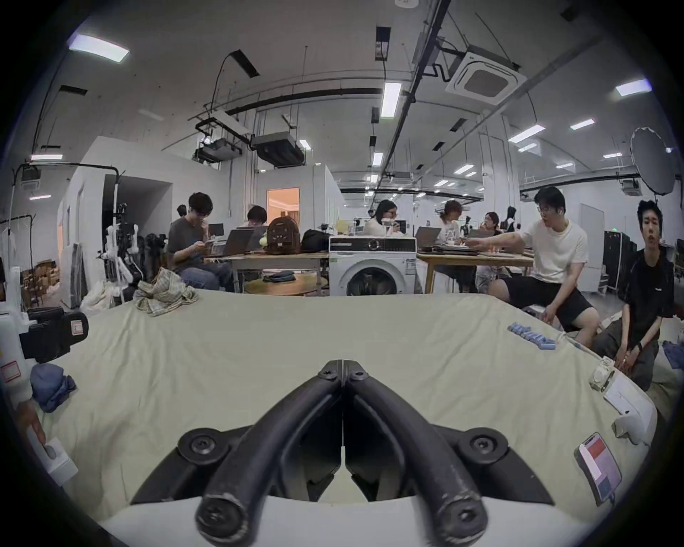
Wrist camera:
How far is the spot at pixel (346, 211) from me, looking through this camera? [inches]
300in.

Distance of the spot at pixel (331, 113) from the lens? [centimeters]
519cm.

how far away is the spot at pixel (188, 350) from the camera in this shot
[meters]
0.43m.

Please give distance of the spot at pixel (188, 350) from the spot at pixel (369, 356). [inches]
19in.

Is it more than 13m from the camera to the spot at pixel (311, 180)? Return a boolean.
False

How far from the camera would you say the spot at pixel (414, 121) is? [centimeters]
539cm.

